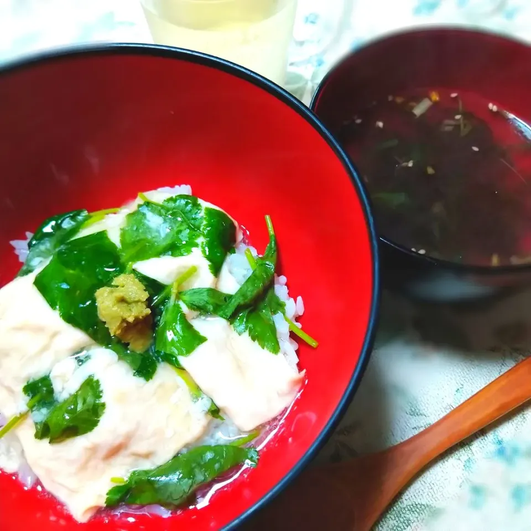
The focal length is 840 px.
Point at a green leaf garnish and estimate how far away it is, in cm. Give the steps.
Position in the image: (179, 475)
Endpoints: (105, 503), (253, 449)
Apparent span = √((253 - 105)² + (503 - 449)²) = 158 px
Actual span ≈ 4.7 cm
Depth = focal length × actual span / apparent span = 840 × 4.7 / 158 = 25.0 cm
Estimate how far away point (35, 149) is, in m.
0.282
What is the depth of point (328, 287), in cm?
27.1
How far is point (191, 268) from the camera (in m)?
0.269
